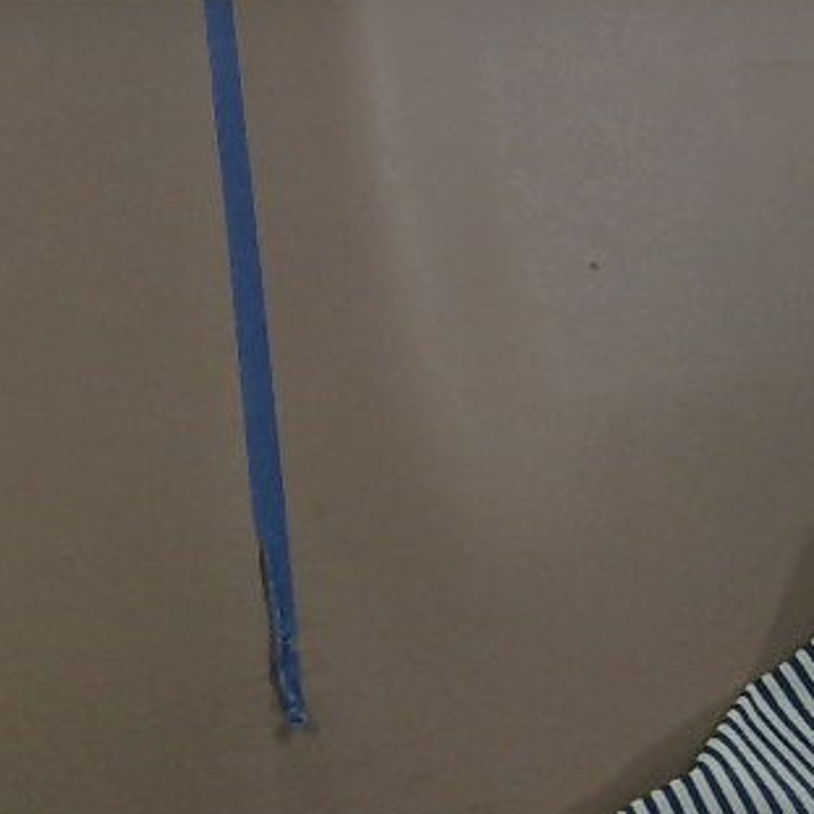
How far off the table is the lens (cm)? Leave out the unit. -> 35.8
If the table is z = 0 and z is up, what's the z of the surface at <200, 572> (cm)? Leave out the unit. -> 0.0
